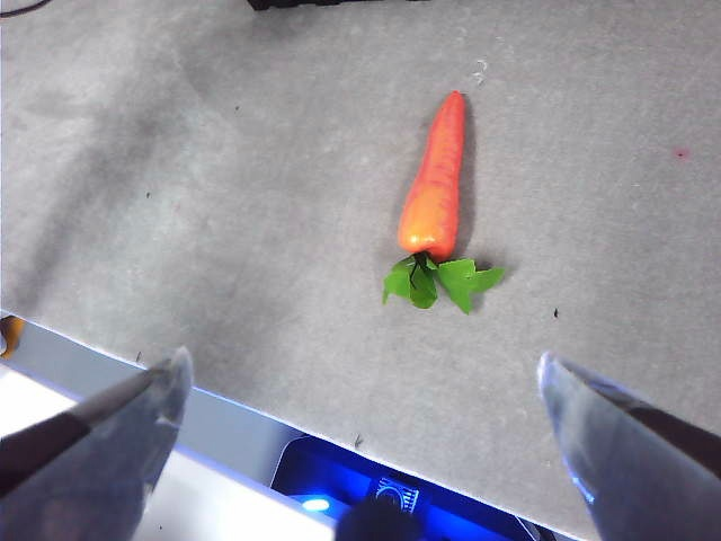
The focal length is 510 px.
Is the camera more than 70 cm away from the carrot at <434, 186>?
no

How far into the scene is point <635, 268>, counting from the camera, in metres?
0.325 m

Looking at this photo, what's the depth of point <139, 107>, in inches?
21.0 in

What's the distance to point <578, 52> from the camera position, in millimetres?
379 mm

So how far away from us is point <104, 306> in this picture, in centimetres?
47.3 cm

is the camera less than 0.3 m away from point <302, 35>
no

